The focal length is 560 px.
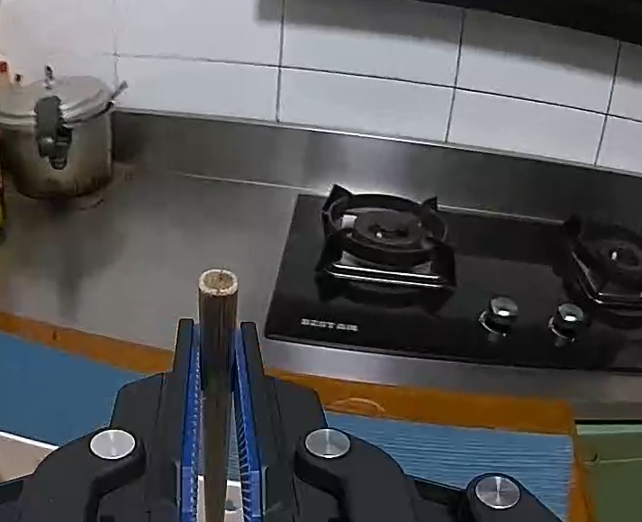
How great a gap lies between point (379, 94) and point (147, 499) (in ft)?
3.258

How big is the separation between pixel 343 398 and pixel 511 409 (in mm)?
193

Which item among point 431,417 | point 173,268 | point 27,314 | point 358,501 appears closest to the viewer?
point 358,501

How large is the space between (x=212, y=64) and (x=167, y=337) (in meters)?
0.568

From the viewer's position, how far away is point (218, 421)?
11.8 cm

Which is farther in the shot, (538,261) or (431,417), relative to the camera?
(538,261)

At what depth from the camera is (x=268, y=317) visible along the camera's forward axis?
71.5 cm

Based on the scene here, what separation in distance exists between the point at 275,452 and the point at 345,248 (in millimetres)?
743

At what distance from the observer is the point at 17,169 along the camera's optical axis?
863mm

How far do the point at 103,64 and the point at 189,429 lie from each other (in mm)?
1073

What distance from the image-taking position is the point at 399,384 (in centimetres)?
63.5

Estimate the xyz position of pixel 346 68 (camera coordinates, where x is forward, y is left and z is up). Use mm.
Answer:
(973, -54, 346)

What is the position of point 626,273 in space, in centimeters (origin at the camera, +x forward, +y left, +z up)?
(82.4, -51.2, -3.4)

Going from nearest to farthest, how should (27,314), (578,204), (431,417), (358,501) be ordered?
(358,501)
(431,417)
(27,314)
(578,204)

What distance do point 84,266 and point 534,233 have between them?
2.608ft

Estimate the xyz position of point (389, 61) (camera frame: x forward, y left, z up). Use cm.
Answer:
(96.1, -13.4, 35.5)

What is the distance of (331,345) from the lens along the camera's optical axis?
0.685m

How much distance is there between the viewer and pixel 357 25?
0.932 m

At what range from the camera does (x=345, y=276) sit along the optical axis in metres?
0.805

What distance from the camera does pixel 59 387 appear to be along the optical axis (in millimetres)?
508

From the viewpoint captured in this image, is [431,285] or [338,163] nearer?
[431,285]

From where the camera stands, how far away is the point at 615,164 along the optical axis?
1.023m

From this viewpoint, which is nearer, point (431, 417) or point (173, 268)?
point (431, 417)
